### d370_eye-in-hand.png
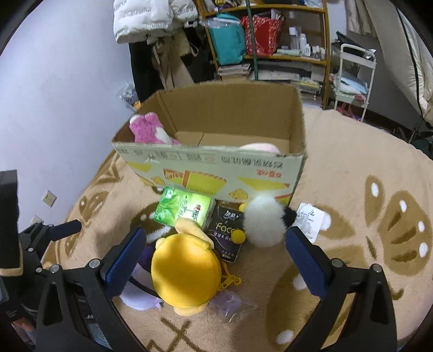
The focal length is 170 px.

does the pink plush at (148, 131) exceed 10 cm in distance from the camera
Yes
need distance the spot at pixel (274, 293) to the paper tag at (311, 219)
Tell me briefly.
~10.6 cm
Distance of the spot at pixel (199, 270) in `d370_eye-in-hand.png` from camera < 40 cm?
Yes
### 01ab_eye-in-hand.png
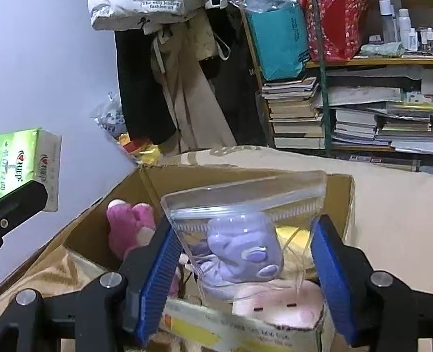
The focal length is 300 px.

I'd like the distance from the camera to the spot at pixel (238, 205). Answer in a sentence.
The camera is 11.3 cm from the spot at pixel (238, 205).
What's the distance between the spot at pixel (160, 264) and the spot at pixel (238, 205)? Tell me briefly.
roughly 3.7 cm
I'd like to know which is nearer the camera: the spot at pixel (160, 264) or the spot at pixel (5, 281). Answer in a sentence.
The spot at pixel (160, 264) sits closer.
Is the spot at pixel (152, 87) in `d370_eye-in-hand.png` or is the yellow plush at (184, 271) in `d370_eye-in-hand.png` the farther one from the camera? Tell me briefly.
the spot at pixel (152, 87) in `d370_eye-in-hand.png`
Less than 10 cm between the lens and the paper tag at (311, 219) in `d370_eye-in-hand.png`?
No
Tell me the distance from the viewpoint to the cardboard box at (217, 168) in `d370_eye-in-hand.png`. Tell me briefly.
Close to 17.1 cm.
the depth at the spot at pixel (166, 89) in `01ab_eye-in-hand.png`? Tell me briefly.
About 109.5 cm.
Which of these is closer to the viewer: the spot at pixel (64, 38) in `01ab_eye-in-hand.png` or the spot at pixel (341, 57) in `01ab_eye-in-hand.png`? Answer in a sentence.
It's the spot at pixel (341, 57) in `01ab_eye-in-hand.png`.
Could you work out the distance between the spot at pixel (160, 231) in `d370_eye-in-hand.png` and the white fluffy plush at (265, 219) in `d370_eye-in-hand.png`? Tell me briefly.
Straight line: 15.6 cm.
